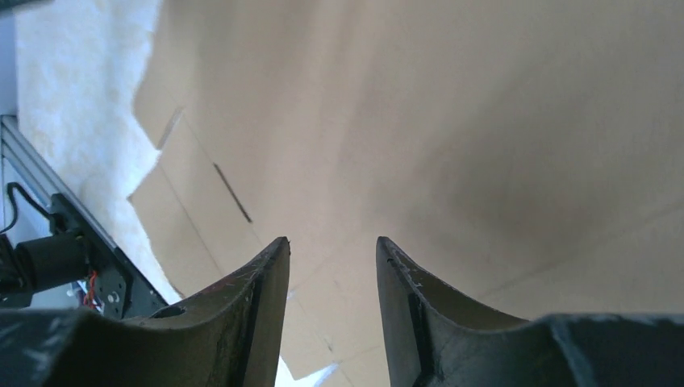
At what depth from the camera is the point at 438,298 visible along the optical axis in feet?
0.275

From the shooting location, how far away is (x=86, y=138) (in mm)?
411

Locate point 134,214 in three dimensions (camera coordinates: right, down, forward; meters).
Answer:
(-0.228, 0.020, 0.379)

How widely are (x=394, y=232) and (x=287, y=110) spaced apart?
10.9 cm

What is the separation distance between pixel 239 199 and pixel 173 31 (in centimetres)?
15.2

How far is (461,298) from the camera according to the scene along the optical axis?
8.5 centimetres

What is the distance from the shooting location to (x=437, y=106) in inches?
7.18

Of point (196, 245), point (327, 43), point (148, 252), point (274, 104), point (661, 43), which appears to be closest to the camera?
point (661, 43)

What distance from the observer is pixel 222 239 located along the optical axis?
11.90 inches

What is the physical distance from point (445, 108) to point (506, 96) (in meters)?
0.029

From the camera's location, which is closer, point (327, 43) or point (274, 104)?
point (327, 43)

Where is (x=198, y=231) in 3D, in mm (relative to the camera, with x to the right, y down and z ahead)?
(-132, 33, 319)

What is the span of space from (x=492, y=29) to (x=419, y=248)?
0.390ft

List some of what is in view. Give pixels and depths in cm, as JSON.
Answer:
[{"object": "paper box", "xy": [444, 122], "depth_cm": 18.2}]

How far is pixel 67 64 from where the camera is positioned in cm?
40.5

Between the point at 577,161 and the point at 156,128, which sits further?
the point at 156,128

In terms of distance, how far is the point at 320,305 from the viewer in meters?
0.253

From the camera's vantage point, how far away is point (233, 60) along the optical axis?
25.7cm
